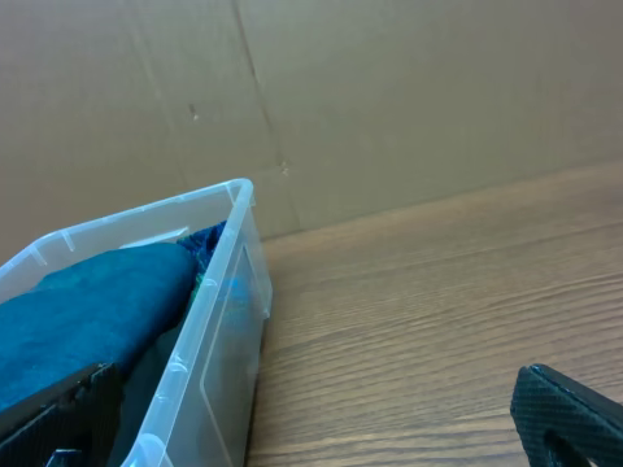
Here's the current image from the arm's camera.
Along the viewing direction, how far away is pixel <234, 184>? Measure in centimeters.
47.6 cm, roughly.
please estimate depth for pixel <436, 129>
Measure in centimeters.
The camera is 58.2 cm from pixel <436, 129>.
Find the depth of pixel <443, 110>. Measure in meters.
Roughly 0.572 m from the viewpoint.
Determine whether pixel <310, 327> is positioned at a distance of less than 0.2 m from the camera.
No.
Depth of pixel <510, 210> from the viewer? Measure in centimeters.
Roughly 52.6 cm.
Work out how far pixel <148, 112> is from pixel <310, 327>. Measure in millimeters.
Roughly 389 mm.
